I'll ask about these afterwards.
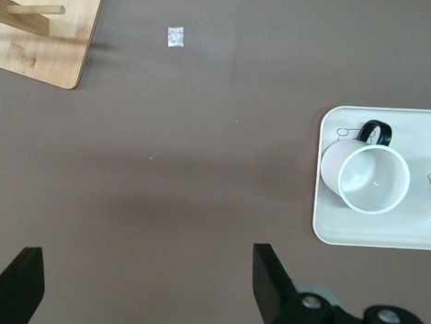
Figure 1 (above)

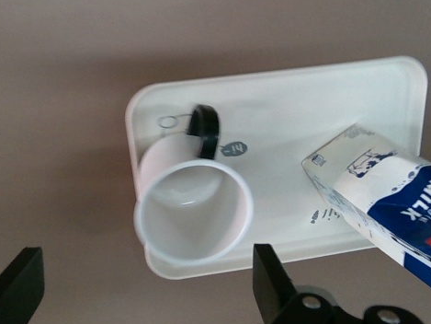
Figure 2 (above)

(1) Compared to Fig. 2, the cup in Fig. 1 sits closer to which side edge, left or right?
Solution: right
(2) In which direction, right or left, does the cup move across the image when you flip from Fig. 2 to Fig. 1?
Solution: right
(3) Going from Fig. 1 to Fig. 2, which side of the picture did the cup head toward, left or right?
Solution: left
